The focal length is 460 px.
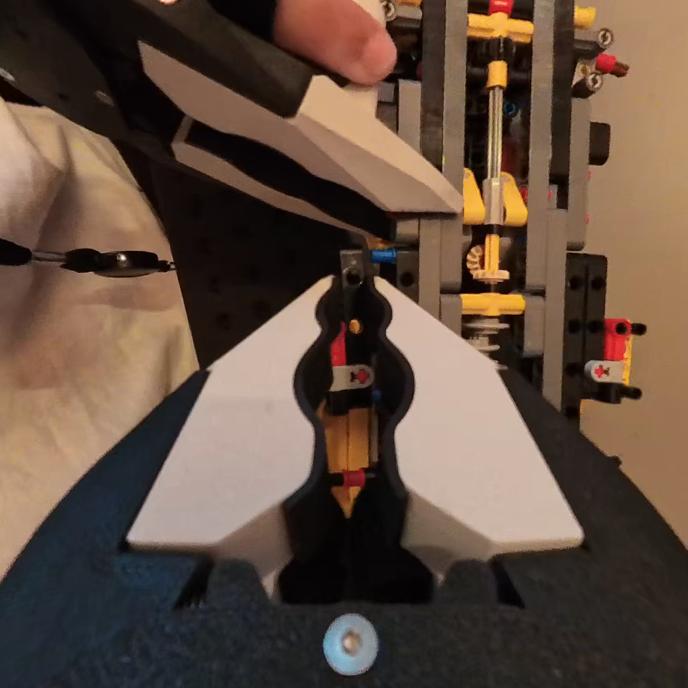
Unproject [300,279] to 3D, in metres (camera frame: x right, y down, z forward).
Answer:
(-0.021, -0.035, 0.234)

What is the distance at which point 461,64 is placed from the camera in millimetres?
145

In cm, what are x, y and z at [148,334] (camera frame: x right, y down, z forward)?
(-12.1, -0.8, 29.0)

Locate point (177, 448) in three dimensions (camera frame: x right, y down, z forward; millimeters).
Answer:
(-28, 17, 79)

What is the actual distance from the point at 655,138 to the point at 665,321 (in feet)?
0.273

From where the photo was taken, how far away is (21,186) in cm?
23.7

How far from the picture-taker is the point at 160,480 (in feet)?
0.243

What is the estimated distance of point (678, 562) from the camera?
0.199 ft

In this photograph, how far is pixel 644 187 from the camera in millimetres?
200

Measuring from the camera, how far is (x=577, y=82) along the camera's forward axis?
15.5 cm

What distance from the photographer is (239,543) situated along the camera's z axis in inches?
2.59

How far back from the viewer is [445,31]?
14.3 centimetres

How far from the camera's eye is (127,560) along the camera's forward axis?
0.209 ft
